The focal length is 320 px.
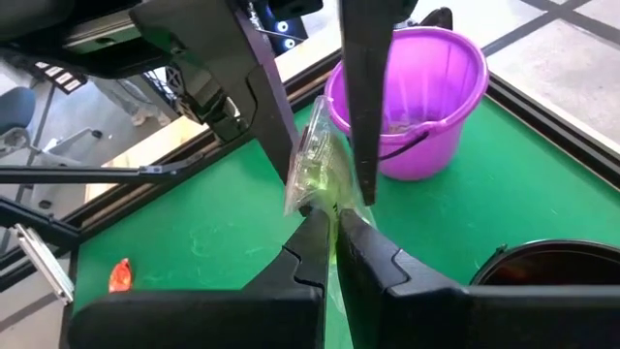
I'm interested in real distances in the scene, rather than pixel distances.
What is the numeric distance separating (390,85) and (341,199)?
0.365m

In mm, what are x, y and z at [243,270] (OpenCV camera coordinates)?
(-91, 134, 433)

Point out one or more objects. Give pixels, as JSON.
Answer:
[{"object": "clear-wrapped candy", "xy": [315, 165]}]

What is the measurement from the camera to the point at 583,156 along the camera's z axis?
1.152 ft

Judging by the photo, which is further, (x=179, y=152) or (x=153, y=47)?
(x=179, y=152)

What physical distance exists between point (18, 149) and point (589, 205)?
2.760 m

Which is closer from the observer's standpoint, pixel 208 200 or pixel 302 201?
pixel 302 201

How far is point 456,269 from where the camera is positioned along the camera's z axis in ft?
1.122

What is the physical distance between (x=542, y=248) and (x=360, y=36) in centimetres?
22.9

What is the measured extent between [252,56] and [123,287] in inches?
20.00

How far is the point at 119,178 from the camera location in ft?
1.713

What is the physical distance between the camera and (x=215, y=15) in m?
0.090

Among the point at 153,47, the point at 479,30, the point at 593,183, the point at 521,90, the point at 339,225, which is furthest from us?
the point at 479,30

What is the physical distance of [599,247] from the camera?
0.214 m

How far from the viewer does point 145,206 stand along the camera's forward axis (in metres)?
0.578

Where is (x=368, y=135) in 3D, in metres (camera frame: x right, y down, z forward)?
(0.019, -0.012, 0.100)

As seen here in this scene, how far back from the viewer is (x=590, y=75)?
133.2 cm

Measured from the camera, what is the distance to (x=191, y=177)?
1.883ft
